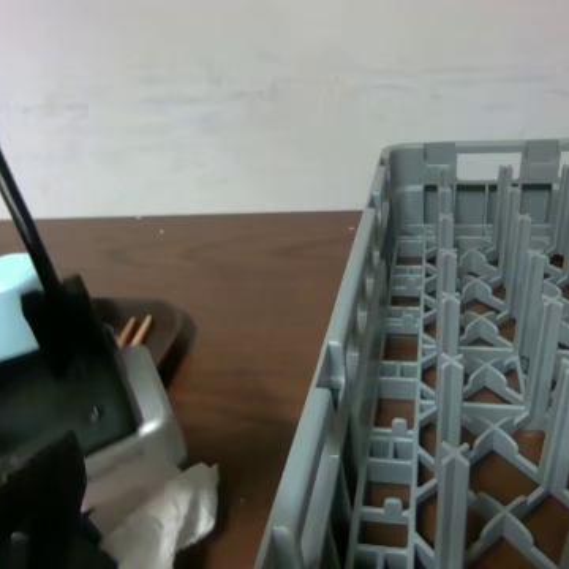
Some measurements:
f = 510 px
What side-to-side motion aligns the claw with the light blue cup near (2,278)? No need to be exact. Left: 0.23m
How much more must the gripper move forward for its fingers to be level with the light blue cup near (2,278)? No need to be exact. 0.24m
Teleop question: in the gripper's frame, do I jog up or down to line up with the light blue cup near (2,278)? Down
